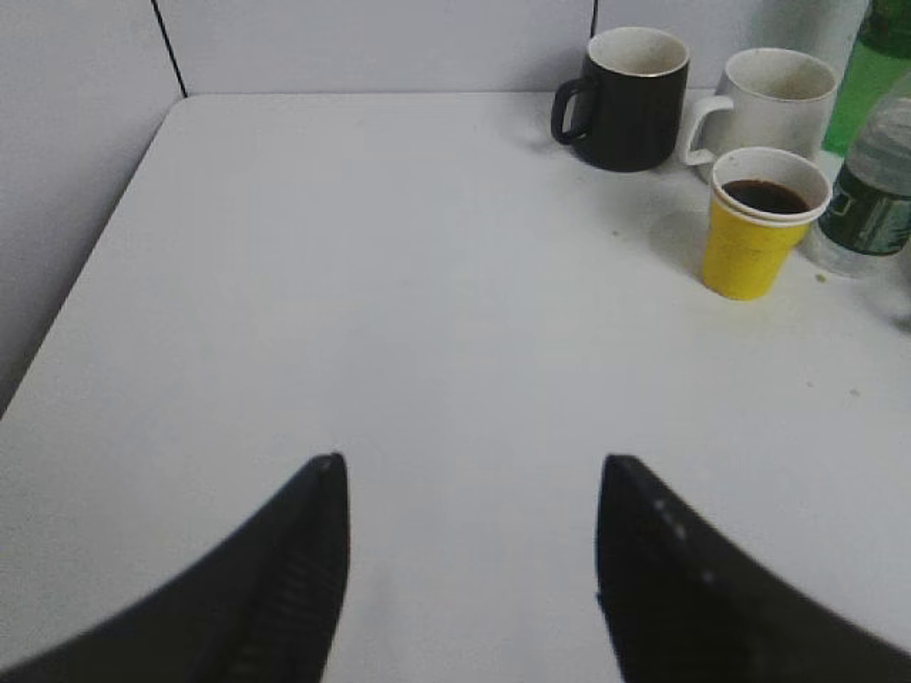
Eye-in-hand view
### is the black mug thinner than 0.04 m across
No.

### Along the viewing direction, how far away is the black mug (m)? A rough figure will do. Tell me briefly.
I'd say 0.54 m.

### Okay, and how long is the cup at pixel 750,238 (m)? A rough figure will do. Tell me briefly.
Around 0.10 m, longest side.

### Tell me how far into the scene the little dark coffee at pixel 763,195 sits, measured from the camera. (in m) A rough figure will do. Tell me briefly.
0.48 m from the camera.

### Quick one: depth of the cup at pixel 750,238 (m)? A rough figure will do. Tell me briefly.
Estimated at 0.45 m.

